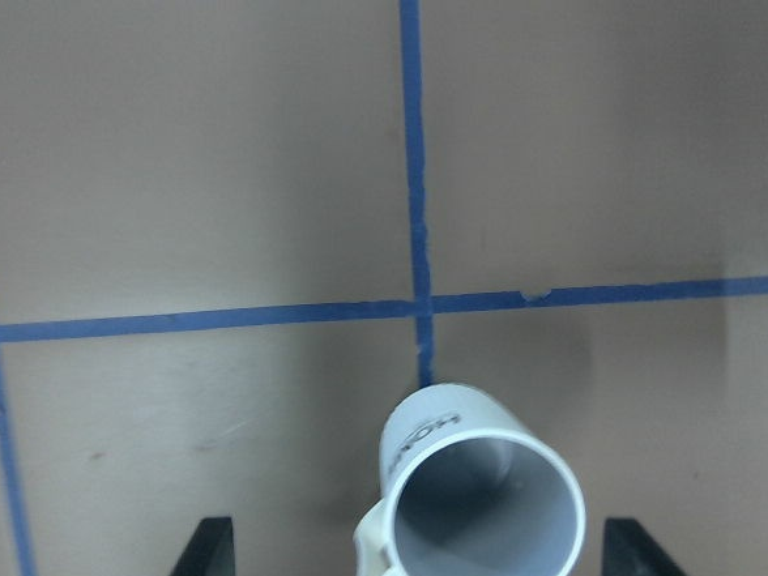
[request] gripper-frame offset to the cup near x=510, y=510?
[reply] 6.1 cm right; 6.0 cm down; 14.9 cm forward
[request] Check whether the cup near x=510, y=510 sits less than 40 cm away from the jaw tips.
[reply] yes
